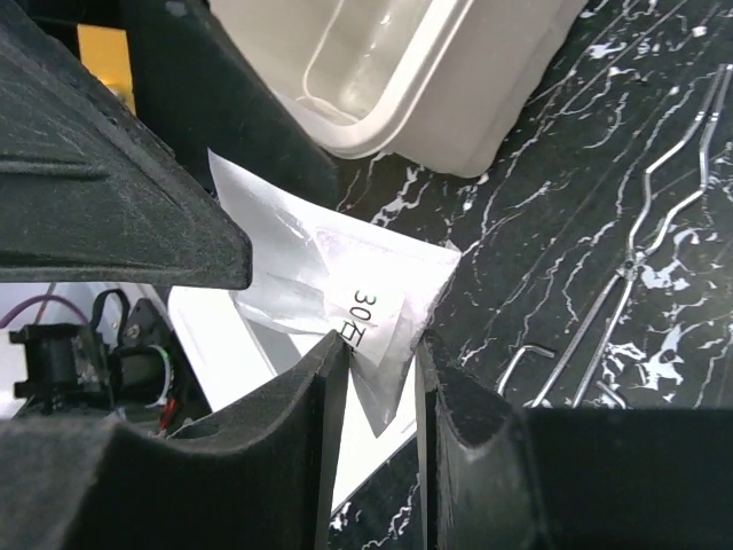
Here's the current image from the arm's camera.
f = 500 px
Depth estimate for pixel column 46, row 526, please.

about 1.2in

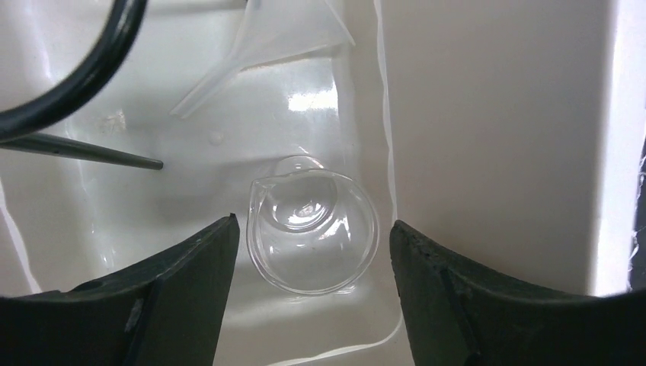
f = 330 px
Depth estimate for pixel column 420, row 105, please.

about 5.2in

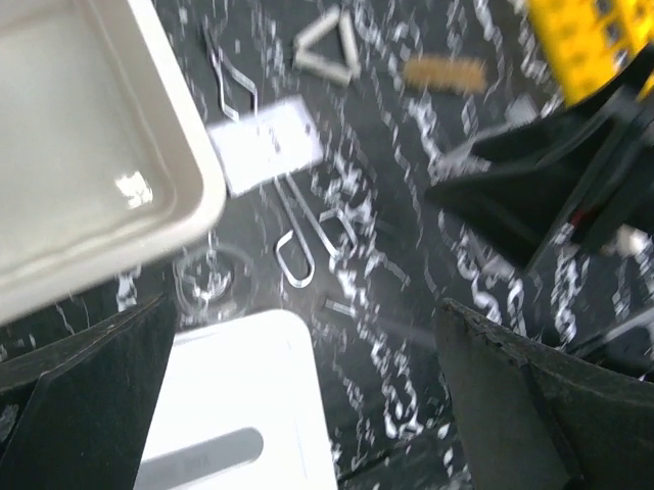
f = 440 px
Depth estimate for pixel column 115, row 226, please.

about 13.3in

